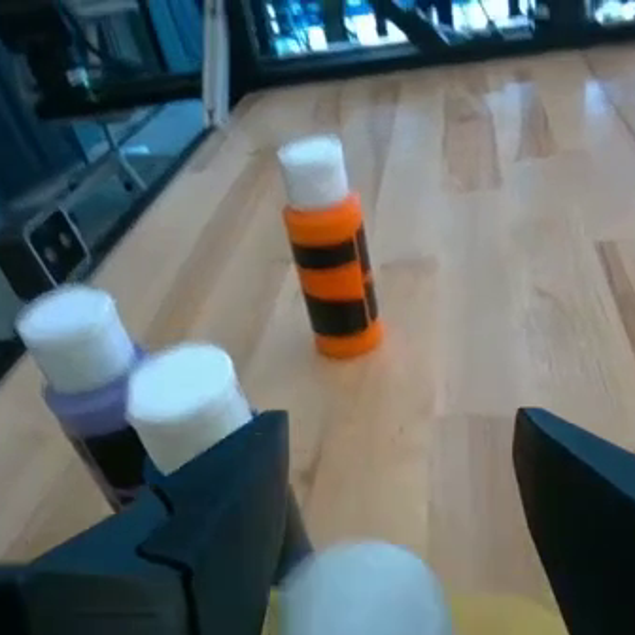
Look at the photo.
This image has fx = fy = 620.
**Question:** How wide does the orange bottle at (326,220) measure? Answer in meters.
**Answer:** 0.032 m

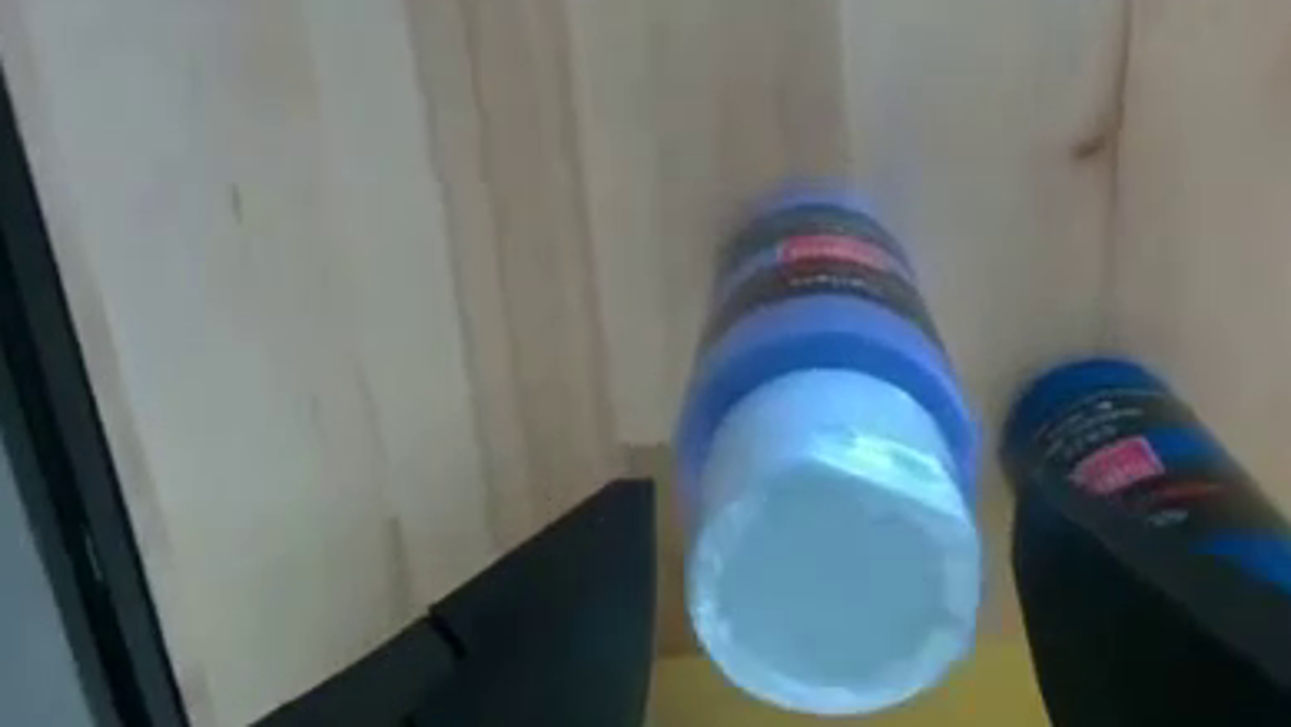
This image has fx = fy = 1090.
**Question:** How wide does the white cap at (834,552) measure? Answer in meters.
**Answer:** 0.025 m

